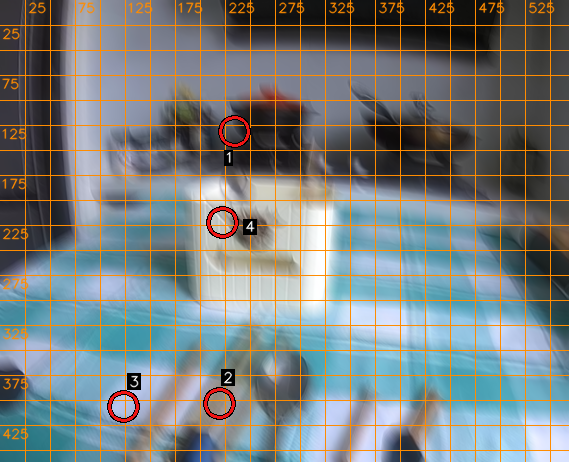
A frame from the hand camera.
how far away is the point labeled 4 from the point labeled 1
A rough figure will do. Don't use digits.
one hundred thirteen centimetres

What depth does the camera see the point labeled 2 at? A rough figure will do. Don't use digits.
twenty-nine centimetres

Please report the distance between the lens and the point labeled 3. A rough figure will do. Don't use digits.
twenty-eight centimetres

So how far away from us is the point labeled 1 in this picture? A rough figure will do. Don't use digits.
one hundred forty-seven centimetres

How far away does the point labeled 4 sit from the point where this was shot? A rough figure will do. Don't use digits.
forty-two centimetres

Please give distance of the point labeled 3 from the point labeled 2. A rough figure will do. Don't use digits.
eight centimetres

